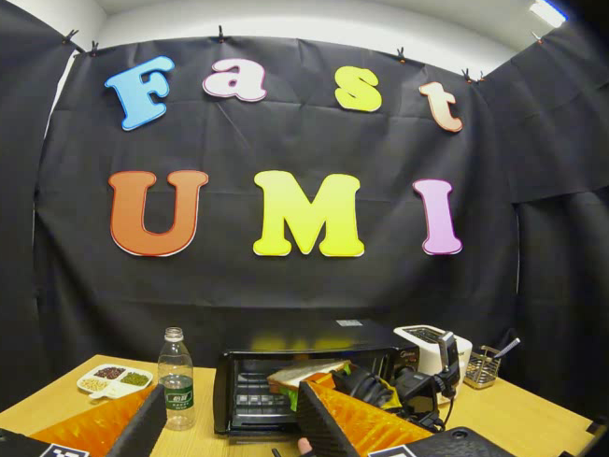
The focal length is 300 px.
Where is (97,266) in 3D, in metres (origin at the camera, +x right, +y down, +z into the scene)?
(-0.601, 0.117, 0.716)

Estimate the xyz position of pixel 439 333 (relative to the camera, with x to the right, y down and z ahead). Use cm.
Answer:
(32.3, 25.4, 59.9)

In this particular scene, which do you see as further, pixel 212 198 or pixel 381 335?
pixel 212 198

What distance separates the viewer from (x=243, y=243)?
0.84 m

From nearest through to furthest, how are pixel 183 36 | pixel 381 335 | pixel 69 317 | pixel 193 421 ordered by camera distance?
pixel 193 421 → pixel 381 335 → pixel 69 317 → pixel 183 36

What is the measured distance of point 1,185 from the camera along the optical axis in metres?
0.49

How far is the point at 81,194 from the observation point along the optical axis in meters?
0.73

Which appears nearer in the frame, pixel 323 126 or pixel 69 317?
pixel 69 317

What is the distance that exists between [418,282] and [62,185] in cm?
119.3

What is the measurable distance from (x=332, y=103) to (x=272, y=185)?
17.27 inches

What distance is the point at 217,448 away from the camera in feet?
1.07

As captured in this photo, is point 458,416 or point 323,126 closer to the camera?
point 458,416

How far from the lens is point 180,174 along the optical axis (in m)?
0.84

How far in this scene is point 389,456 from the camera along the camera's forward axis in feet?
0.20

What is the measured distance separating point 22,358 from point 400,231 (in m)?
1.26

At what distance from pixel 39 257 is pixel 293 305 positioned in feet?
2.65

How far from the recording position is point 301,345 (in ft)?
1.36

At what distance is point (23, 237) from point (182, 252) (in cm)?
50.4

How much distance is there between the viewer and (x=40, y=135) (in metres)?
0.63

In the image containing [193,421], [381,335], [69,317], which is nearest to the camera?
[193,421]

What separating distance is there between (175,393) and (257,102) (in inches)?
38.71

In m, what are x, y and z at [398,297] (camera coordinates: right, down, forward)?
(0.309, 0.238, 0.903)

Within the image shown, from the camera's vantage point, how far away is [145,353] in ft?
2.33
